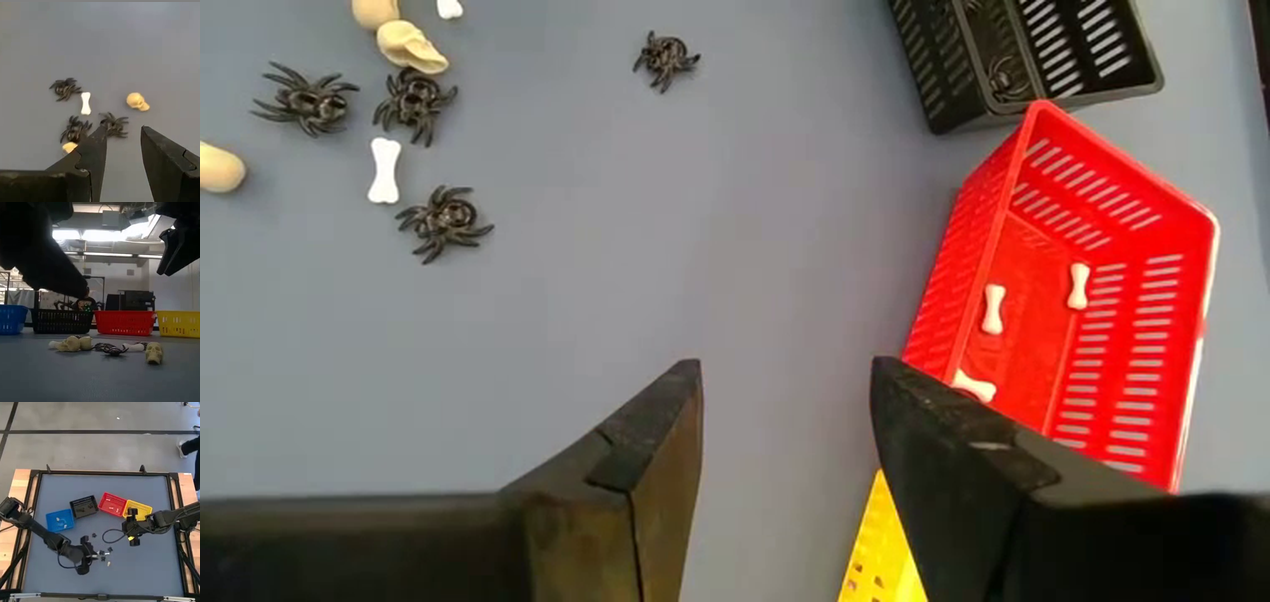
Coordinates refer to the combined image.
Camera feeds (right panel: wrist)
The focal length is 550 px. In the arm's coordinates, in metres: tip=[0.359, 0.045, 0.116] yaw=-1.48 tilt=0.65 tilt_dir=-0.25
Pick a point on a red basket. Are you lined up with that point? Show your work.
Red basket: pixel (1103, 319)
Where the gripper would land, going straight down: (684, 414)
Offset right in the image ≈ 0.211 m
Offset up in the image ≈ 0.049 m
Image right, in the arm's axes = (cos(yaw), sin(yaw)) = (cos(-1.48), sin(-1.48)) = (0.091, -0.996)
Image up, in the arm's axes = (-sin(yaw), cos(yaw)) = (0.996, 0.091)
Move = offset right × image right + offset up × image up = 0.211 × (0.091, -0.996) + 0.049 × (0.996, 0.091) = (0.068, -0.206) m
New position = tip + move = (0.359, 0.045) + (0.068, -0.206) = (0.427, -0.161) m
Length of the move = √(0.068² + (-0.206)²) = 0.217 m
Lined up (within 0.02 m)? 0.217 ≥ 0.02, so no
